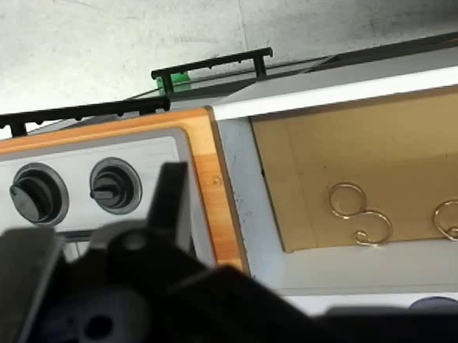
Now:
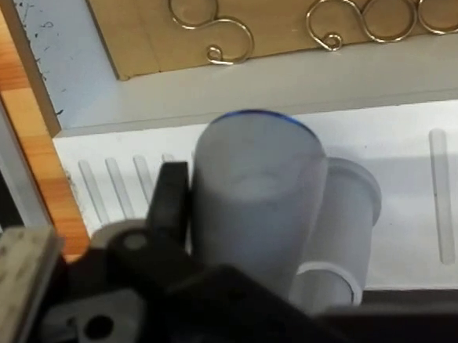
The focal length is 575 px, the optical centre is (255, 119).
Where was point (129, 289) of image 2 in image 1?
on the gripper
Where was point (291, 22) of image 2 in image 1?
[422, 217]
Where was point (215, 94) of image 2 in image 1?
[366, 270]
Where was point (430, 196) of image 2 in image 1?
out of view
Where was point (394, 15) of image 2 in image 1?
out of view
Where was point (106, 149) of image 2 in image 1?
hidden
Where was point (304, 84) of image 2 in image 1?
[436, 268]
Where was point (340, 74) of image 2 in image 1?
out of view
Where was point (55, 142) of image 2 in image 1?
hidden
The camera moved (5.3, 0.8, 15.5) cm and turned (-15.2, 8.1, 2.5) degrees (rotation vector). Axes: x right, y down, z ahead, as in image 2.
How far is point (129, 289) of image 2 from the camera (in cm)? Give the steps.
Match in image 1: it moves with the camera, so can't triangulate
Depth by eye ~ 10.6 cm
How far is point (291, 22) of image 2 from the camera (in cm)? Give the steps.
Match in image 1: (422, 217)
Lens distortion: small
Without the rotation = (422, 217) rotated by (15.2, -8.1, -2.5) degrees = (336, 57)
Shift in x = 336 - 291 = 45 px
Pixels from centre = 336 - 255 = 81 px
Depth = (focal length * move right - pixels from centre * move ahead) / shift = (575 * 5.3 - 81 * 15.5) / 45 = (3047.5 - 1255.5) / 45 = 1792 / 45 = 39.8 cm
